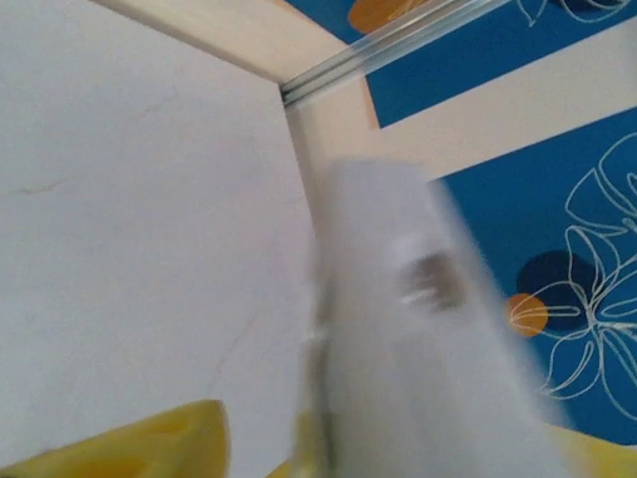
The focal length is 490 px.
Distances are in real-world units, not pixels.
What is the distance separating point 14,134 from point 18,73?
0.062 metres

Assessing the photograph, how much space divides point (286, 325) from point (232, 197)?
182 mm

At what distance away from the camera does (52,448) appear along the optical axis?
36.9 cm

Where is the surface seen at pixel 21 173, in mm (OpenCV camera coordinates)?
(-249, -55, 413)

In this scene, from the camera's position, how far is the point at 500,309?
71.0 centimetres

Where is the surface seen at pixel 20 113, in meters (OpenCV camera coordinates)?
(-0.259, -0.109, 0.428)

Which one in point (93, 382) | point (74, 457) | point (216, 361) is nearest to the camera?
point (74, 457)

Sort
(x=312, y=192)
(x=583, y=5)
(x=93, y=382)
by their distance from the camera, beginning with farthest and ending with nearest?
1. (x=312, y=192)
2. (x=583, y=5)
3. (x=93, y=382)

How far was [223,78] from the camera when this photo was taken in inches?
27.59

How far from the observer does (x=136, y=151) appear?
525 millimetres

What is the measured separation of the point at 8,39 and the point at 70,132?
92 mm

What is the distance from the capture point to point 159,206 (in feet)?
1.742

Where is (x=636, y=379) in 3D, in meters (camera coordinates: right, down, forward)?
(0.410, 0.181, 0.624)

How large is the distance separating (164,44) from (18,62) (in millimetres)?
209

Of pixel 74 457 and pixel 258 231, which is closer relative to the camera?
pixel 74 457

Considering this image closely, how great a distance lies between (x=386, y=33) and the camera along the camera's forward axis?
770mm

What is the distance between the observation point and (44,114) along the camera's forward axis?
17.62 inches

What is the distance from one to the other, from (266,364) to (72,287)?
25.6 centimetres

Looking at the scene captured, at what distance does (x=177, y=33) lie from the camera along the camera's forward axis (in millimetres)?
640

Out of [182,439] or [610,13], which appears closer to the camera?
[182,439]

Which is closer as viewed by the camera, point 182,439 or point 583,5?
point 182,439

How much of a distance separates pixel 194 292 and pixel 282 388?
0.563 ft

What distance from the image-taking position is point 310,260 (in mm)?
751
